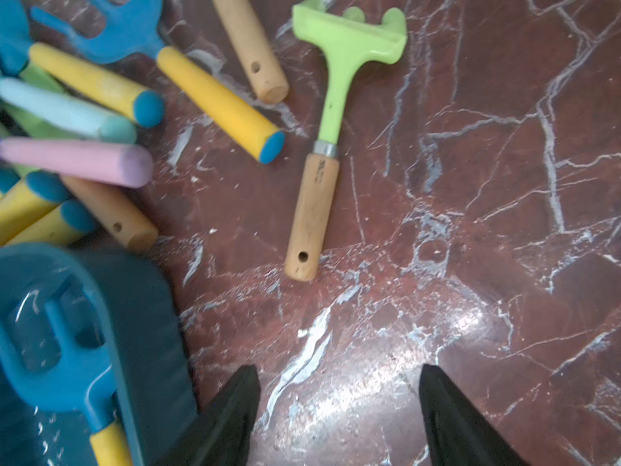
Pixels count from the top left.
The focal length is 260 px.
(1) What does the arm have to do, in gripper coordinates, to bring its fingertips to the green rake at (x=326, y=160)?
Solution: 0.008 metres left, then 0.048 metres up, then 0.111 metres forward.
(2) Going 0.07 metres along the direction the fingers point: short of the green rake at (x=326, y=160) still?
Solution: Yes.
